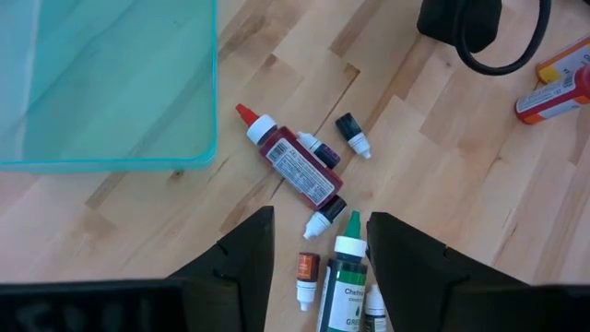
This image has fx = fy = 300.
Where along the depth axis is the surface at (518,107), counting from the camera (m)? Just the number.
0.337
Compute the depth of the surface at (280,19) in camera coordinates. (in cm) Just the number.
32.4
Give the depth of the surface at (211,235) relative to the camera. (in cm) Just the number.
26.9
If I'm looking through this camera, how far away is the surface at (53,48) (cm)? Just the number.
28.2
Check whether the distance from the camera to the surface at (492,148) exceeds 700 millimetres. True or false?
False
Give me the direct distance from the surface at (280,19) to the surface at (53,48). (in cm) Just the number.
22.3
